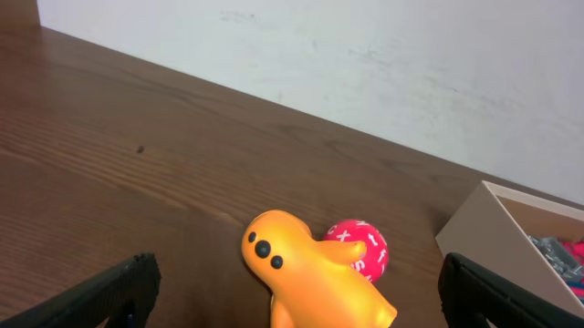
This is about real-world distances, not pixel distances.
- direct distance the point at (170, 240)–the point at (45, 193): 4.9in.
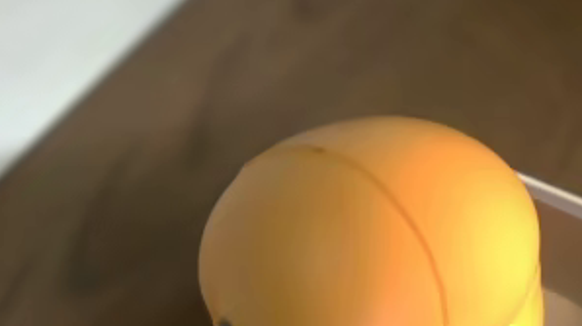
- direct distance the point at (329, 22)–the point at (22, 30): 7.9in.
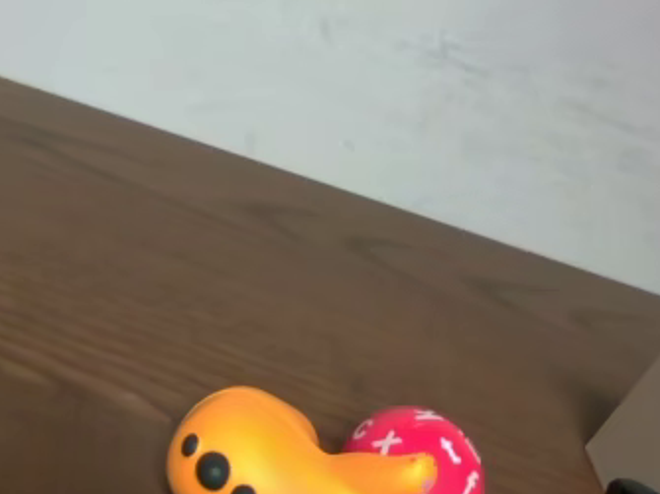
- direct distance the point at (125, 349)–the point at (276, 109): 12.2in.
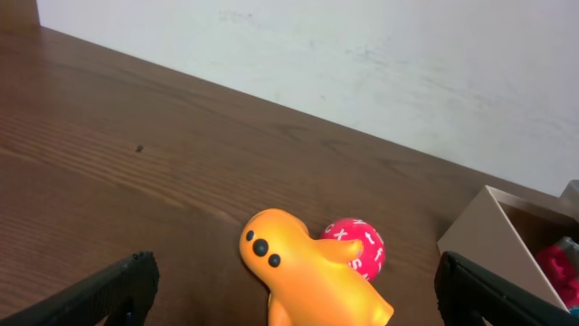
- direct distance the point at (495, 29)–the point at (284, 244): 20.5in.
